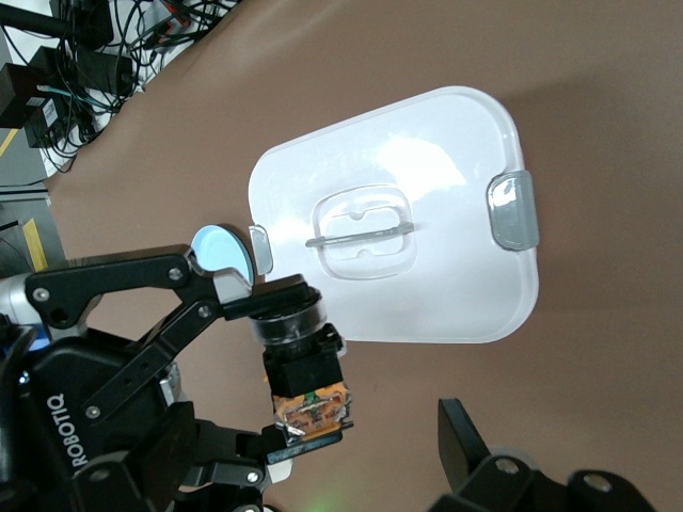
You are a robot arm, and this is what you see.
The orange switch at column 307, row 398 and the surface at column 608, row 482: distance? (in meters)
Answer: ~0.153 m
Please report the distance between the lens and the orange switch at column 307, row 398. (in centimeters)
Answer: Looks like 22.1 cm.
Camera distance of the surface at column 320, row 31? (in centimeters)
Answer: About 59.6 cm from the camera.
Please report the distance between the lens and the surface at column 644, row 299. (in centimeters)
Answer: It's 43.4 cm away.
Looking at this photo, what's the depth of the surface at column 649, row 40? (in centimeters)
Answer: It's about 39.4 cm away.
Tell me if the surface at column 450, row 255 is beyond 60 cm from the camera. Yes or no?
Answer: No.
